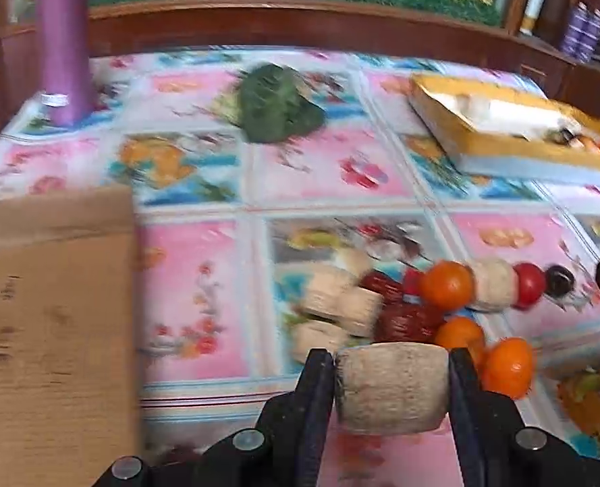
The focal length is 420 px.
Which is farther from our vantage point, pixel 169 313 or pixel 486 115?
pixel 486 115

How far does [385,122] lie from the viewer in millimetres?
451

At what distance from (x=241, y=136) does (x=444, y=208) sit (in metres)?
0.207

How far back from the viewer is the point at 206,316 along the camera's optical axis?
23.8cm

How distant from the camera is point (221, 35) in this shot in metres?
1.139

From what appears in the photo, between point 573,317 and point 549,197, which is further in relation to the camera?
point 549,197

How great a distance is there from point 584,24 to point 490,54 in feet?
1.322

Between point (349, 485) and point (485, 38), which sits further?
point (485, 38)

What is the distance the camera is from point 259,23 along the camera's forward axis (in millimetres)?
1134

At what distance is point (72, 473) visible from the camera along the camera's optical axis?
6.12 inches

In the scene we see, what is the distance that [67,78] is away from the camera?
1.253 feet

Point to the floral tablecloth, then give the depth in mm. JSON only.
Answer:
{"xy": [325, 176], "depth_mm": 353}

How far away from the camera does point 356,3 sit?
1167 millimetres

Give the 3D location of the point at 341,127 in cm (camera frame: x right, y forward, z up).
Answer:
(4.1, 42.9, 12.4)

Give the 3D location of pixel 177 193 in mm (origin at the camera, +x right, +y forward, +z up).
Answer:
(-100, 323, 40)

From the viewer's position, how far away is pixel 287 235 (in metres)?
0.292

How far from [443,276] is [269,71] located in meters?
0.262

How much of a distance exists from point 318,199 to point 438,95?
284mm
